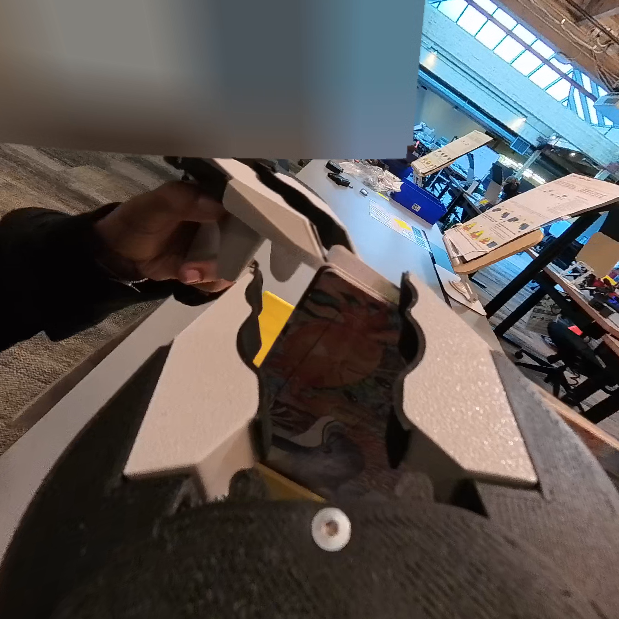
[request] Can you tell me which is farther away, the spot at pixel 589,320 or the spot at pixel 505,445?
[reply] The spot at pixel 589,320.
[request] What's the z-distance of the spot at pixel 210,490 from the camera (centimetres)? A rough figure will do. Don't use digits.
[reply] Seven centimetres.
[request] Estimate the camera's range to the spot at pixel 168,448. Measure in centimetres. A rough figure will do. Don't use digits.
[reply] Seven centimetres.
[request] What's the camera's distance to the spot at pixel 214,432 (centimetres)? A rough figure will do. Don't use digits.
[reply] Seven centimetres.
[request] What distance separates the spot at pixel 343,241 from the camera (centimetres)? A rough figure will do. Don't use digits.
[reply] Seventeen centimetres.
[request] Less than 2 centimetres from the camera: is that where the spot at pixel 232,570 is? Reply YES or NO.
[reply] NO.
